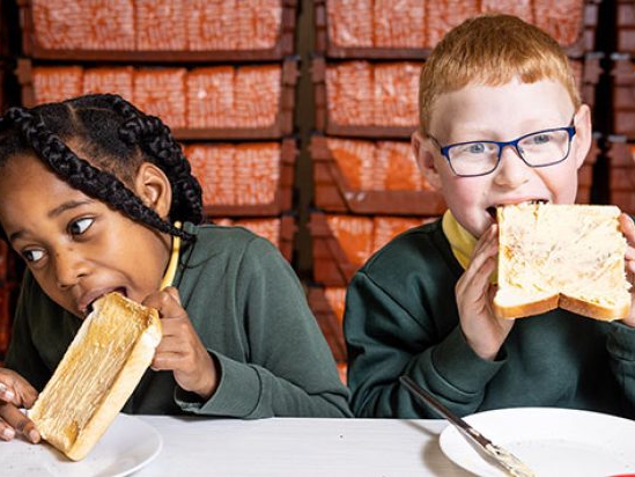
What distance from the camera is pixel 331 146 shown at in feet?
9.55

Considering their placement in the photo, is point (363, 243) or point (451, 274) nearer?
point (451, 274)

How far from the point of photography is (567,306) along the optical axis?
1.09 meters

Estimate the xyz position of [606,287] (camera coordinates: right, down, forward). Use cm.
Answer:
(39, 7, 106)

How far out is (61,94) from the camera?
2.91 meters

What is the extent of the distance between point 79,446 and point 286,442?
0.24 meters

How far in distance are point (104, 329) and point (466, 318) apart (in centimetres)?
51

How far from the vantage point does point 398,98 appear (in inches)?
112

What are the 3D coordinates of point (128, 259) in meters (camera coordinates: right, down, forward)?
(-0.28, 0.03, 1.17)

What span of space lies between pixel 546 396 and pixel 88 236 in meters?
0.77

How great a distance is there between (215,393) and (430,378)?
339 millimetres

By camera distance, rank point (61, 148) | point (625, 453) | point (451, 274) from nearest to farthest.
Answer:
1. point (625, 453)
2. point (61, 148)
3. point (451, 274)

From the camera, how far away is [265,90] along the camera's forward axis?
288 centimetres

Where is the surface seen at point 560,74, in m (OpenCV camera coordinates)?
(0.38, -0.26, 1.24)

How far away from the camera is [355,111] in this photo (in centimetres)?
286

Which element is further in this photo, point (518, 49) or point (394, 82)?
point (394, 82)

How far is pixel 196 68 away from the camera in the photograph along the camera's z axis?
2898mm

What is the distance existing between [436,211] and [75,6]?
4.90ft

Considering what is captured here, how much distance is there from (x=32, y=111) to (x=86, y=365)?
1.33 ft

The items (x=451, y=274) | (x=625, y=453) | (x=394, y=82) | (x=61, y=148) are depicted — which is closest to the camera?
(x=625, y=453)

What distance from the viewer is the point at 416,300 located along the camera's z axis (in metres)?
1.37

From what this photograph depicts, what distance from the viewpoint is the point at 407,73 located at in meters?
2.83
